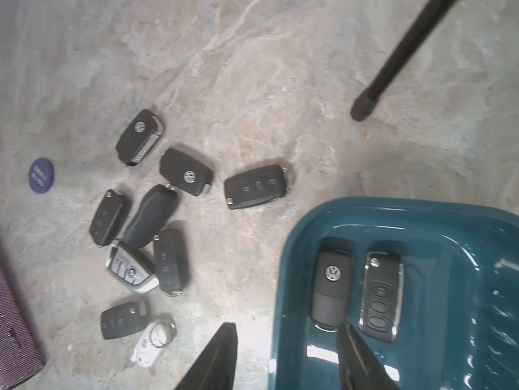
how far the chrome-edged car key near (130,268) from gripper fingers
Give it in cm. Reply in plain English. The gap between the jaw tips and the chrome-edged car key near (130,268) is about 25.2 centimetres.
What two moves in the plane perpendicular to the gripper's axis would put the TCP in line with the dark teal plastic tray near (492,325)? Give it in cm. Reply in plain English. To center the dark teal plastic tray near (492,325) on the tool axis, the gripper moves 16.0 centimetres right and 6.4 centimetres down.
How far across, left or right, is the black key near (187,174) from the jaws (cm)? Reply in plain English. The side-to-side move that centers the gripper on the black key near (187,174) is 11.0 centimetres left.
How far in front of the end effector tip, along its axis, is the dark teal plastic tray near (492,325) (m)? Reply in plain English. Projected onto the approach axis, the distance from the fingertips to the dark teal plastic tray near (492,325) comes to 0.051 metres.
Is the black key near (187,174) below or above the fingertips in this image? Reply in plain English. The black key near (187,174) appears above the fingertips in the image.
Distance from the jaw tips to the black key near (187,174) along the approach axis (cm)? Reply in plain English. Along the gripper's pointing direction, the black key near (187,174) lies ahead of the fingertips by 16.8 centimetres.
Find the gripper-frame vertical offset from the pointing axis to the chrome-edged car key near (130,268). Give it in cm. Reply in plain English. For the arm to point straight at the chrome-edged car key near (130,268), its up/down shift in gripper coordinates is 9.2 centimetres down.
